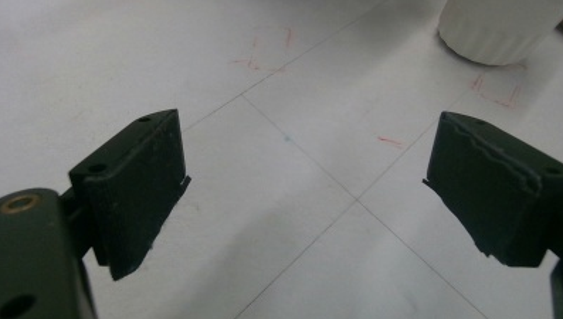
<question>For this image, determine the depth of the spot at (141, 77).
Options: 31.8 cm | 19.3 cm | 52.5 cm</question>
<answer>19.3 cm</answer>
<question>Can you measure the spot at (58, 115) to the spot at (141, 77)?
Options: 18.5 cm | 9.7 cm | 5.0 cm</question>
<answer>5.0 cm</answer>
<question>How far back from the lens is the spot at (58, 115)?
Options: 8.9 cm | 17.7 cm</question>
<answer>17.7 cm</answer>
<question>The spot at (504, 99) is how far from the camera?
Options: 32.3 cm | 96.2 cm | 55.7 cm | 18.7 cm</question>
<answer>18.7 cm</answer>
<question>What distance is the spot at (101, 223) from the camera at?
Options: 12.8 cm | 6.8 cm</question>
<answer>6.8 cm</answer>
